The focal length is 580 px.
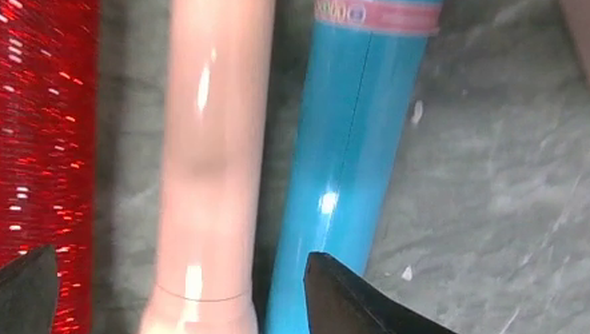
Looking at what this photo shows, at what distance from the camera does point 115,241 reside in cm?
22.2

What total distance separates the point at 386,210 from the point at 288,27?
81mm

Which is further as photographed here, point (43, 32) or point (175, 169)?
point (175, 169)

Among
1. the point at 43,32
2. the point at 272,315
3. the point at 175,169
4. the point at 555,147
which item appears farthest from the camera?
the point at 555,147

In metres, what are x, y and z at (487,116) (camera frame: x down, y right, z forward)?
(-0.018, 0.070, 0.228)

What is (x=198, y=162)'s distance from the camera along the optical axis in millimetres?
183

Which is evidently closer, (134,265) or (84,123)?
(84,123)

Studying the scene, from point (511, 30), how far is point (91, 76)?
0.481 feet

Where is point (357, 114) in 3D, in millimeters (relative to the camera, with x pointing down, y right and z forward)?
(-16, 18, 183)

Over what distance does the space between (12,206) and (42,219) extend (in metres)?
0.010

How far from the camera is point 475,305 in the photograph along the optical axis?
0.836 feet

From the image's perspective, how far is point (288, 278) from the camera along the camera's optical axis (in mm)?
206

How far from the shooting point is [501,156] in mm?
234

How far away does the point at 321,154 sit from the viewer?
7.48 inches

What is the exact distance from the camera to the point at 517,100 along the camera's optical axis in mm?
228

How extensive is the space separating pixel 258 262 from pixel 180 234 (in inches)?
2.06

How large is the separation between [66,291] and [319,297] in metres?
0.099

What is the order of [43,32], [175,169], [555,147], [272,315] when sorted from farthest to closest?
[555,147], [272,315], [175,169], [43,32]

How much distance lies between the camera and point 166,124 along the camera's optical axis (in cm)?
18.5

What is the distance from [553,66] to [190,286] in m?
0.151

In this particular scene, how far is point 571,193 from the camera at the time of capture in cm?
24.4

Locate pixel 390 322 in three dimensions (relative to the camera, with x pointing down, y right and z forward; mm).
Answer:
(26, 15, 98)
